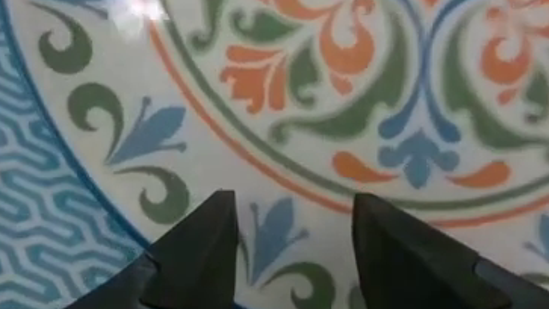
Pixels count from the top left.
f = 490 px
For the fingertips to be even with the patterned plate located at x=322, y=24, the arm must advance 2 cm.
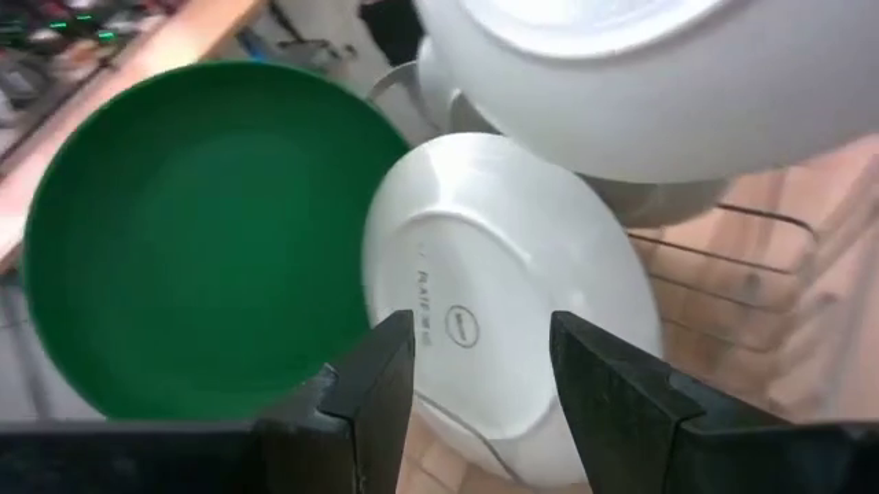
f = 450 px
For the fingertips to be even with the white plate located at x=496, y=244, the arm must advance 10 cm.
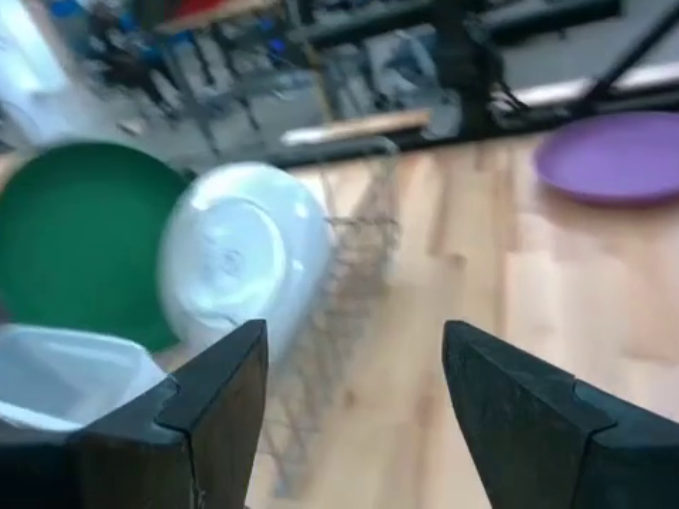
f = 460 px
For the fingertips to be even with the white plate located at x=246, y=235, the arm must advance 34 cm.
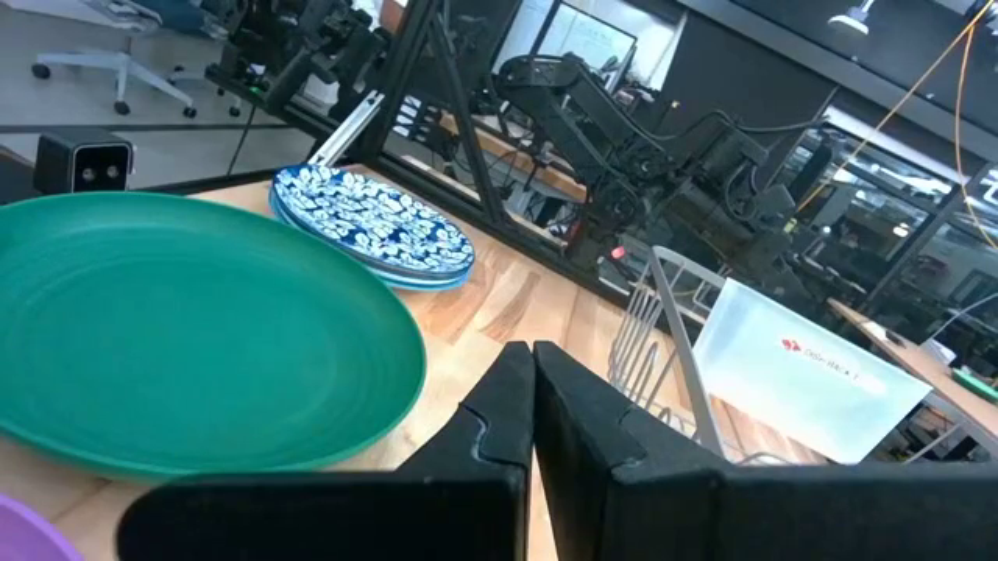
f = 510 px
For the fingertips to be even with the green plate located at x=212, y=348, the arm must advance 17 cm.
